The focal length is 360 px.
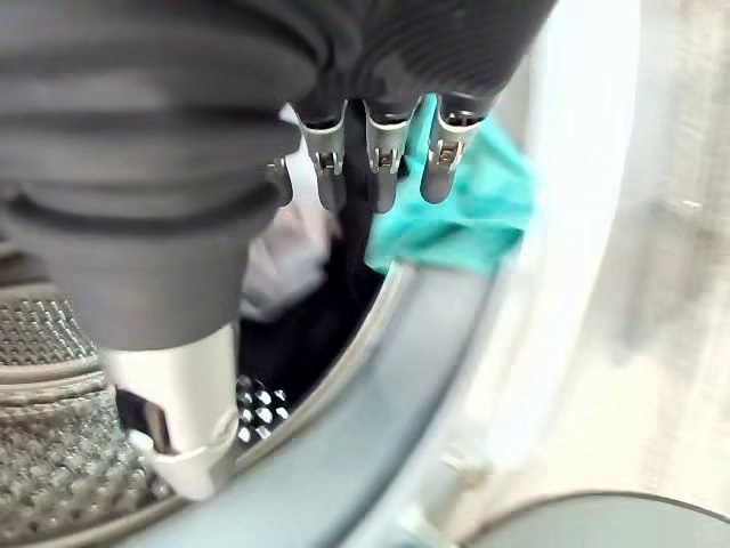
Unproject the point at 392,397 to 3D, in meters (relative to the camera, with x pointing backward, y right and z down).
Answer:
(-0.167, 0.021, 0.050)

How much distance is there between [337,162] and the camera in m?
0.14

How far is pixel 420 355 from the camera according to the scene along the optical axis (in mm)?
172

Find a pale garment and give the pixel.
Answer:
(280, 257)

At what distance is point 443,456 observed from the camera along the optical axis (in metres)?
0.16

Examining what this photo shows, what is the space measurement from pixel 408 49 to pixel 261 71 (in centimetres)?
2.9

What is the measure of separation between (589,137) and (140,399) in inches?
7.92

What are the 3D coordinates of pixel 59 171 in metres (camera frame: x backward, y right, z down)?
(-0.042, -0.034, -0.014)

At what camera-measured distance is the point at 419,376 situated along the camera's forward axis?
6.66 inches

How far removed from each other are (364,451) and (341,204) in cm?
10.6

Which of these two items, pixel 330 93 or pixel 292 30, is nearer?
pixel 292 30

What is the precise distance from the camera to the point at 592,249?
18.1cm

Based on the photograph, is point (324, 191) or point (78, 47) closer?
point (78, 47)

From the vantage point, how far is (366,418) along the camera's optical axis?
0.16m

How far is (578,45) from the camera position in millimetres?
154

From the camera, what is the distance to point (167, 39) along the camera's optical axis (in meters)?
0.04

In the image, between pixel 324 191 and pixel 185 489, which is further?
pixel 324 191

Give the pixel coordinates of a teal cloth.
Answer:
(472, 212)

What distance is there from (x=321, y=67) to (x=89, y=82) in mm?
36
